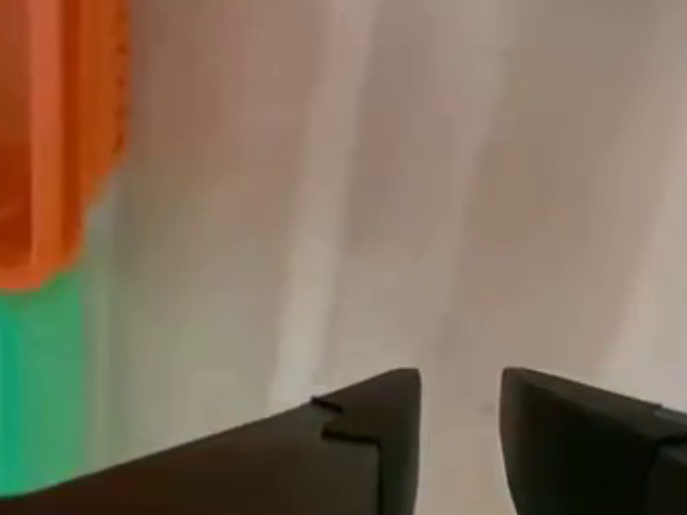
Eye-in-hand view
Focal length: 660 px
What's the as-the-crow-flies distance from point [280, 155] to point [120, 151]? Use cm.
3.9 cm
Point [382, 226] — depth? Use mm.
174 mm
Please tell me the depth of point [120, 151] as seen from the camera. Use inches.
6.6 in
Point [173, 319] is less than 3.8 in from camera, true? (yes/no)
no
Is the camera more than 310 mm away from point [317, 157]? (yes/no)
no
